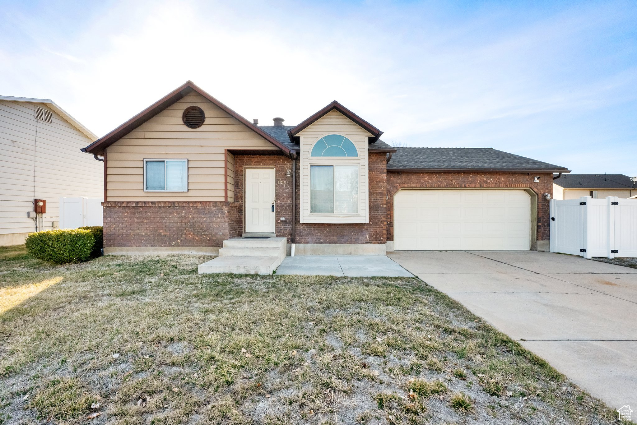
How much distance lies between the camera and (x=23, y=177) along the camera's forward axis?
1064cm

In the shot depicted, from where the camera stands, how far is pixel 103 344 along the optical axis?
108 inches

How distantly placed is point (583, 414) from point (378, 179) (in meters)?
7.42

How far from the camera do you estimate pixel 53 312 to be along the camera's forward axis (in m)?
3.66

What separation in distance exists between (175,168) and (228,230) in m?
2.62

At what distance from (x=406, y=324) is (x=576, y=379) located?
60.9 inches

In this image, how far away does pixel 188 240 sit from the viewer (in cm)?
799

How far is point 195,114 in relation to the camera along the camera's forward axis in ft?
26.3

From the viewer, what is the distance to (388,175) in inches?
380

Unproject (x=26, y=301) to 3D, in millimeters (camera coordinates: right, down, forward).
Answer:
(-4657, 1426, 4059)

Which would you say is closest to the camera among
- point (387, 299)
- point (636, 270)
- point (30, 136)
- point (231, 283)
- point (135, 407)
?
point (135, 407)

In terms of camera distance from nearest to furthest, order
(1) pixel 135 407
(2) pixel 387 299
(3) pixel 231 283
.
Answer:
1. (1) pixel 135 407
2. (2) pixel 387 299
3. (3) pixel 231 283

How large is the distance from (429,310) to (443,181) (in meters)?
7.11

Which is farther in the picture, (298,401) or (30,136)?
(30,136)

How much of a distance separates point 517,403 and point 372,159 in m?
7.60

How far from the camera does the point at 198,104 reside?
7.96 m

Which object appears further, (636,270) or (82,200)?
(82,200)

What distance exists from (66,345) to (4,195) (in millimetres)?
12362

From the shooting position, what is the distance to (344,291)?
461 cm

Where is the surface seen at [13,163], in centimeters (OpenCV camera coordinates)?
(-1239, -199, 1031)

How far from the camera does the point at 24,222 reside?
420 inches

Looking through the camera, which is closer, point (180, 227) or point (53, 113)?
point (180, 227)

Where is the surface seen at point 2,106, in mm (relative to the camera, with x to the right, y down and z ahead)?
(-12659, -4242, 10195)
